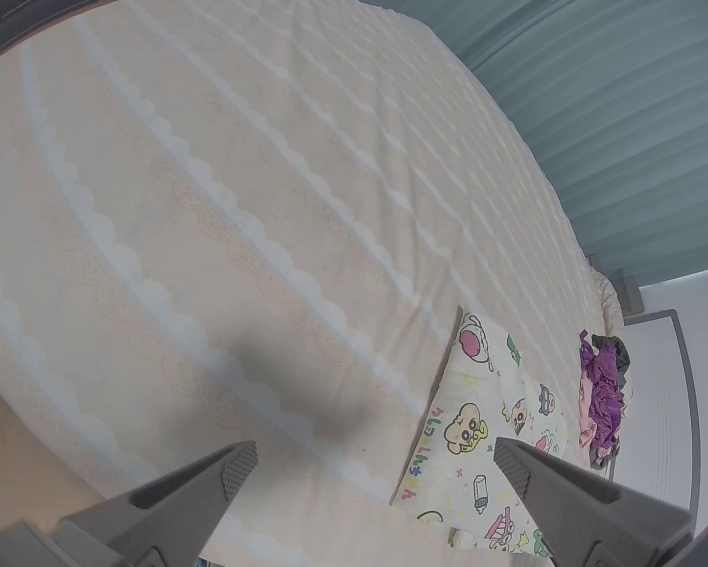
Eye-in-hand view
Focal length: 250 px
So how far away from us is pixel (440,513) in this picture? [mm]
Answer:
approx. 136 millimeters
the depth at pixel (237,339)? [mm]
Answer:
approx. 145 millimeters
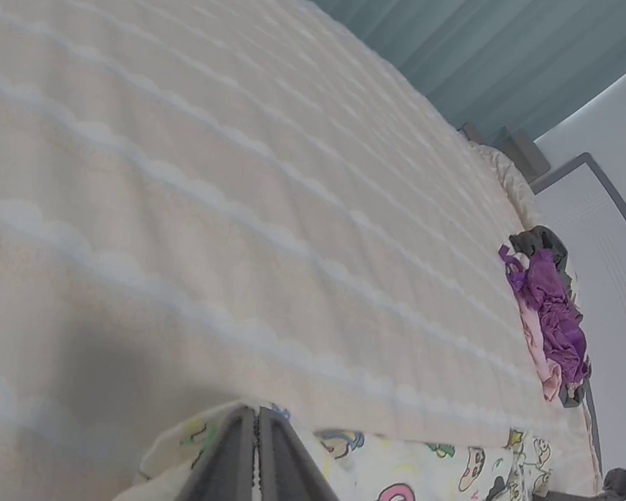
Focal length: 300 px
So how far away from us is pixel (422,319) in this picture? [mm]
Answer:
approx. 294 millimeters
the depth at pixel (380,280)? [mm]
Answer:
approx. 276 millimeters
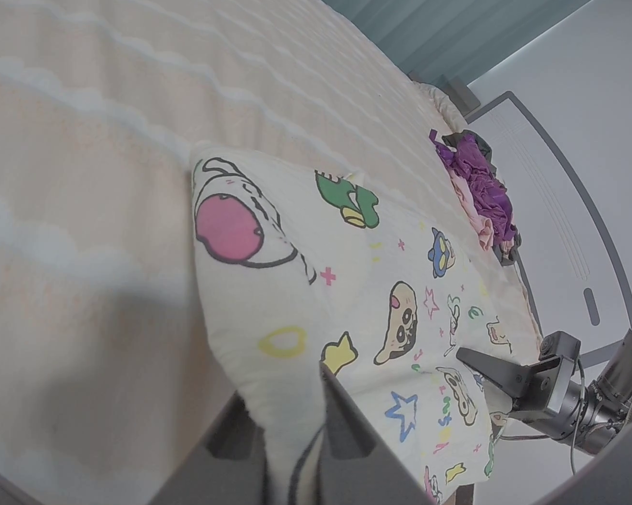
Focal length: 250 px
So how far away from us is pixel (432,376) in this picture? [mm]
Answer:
approx. 174 millimeters
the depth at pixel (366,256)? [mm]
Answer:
approx. 149 millimeters
